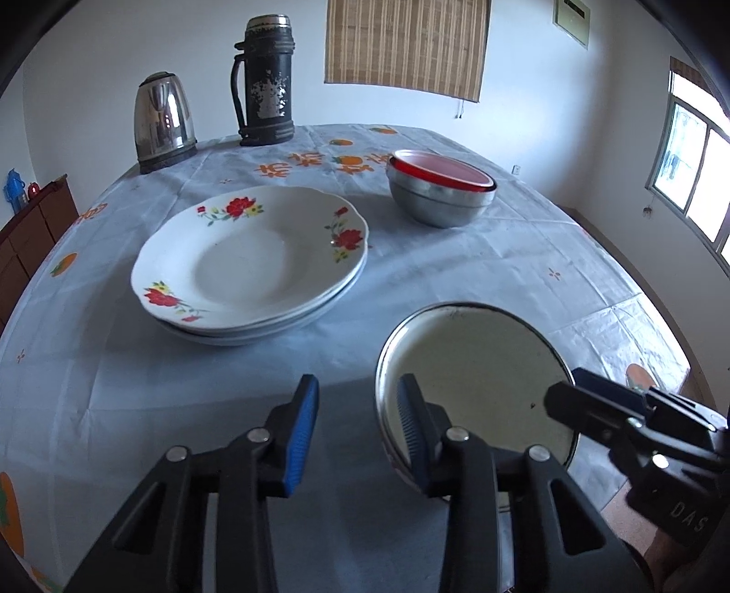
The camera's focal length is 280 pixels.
Operator: Estimate how far from the lens the point at [548, 392] is. Use inches. Answer in a sentence.
Robot: The point at [548, 392] appears at a camera distance of 4.2 inches.
Operator: Compute the depth of the point at [128, 362] in camera coordinates. Use inches. Answer in a sentence.
Robot: Relative to the camera, the point at [128, 362] sits at a depth of 5.9 inches.
Operator: which of the point at [477, 125] and the point at [484, 252] does the camera see from farther away
Answer in a sentence.
Robot: Of the pair the point at [477, 125] and the point at [484, 252], the one farther out is the point at [477, 125].
Operator: how much further is the point at [390, 184] than the point at [175, 377] from the cam
Use inches. Answer in a sentence.
Robot: From the camera, the point at [390, 184] is more distant than the point at [175, 377] by 4.8 inches.
Operator: Length of the straight line joining the point at [477, 125] and the point at [548, 392]? Use inches. Answer in a sentence.
Robot: The straight-line distance between the point at [477, 125] and the point at [548, 392] is 94.5 inches.
Operator: From the camera, how far is the point at [319, 119]? Use inches. Answer in a sentence.
Robot: Looking through the camera, the point at [319, 119] is about 60.5 inches away.
Operator: Estimate the distance that separates the point at [319, 119] and the point at [390, 184]. Use inches. Answer in a sentence.
Robot: From the point at [319, 119] to the point at [390, 184] it is 68.4 inches.
